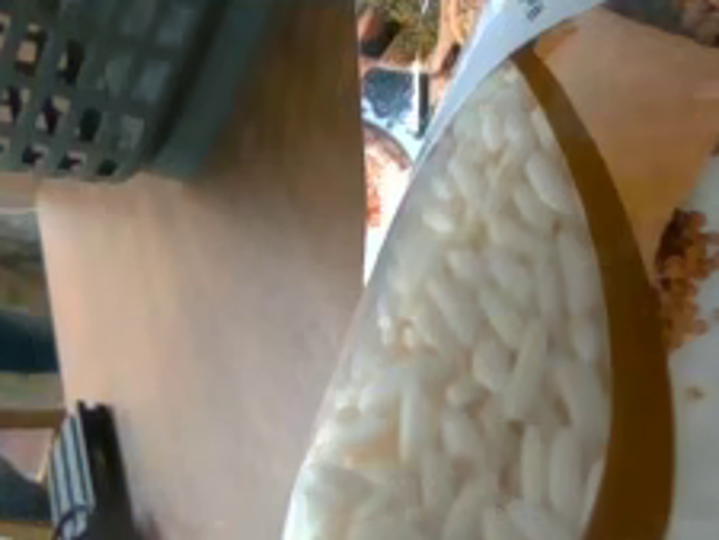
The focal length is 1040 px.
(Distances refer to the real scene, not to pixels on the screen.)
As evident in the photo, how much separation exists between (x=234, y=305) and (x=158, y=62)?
0.146 m

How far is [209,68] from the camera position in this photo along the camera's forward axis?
0.596m

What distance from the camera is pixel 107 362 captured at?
69.5cm

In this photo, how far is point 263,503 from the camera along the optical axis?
0.480 m

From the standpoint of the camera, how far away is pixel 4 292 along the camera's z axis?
93.60 inches

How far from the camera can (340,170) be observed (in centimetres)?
49.0

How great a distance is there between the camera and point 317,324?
47.6cm

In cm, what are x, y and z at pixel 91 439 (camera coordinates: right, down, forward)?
(-17.1, 10.8, 65.2)

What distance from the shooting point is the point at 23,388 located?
1988 millimetres

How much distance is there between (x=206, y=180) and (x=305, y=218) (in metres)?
0.136

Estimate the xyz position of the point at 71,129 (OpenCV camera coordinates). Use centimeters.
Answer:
(-16.4, -8.0, 58.5)

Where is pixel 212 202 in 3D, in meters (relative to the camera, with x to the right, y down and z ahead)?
(-0.087, -0.039, 0.606)

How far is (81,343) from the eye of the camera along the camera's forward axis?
2.456ft

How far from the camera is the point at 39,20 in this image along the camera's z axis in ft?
1.768
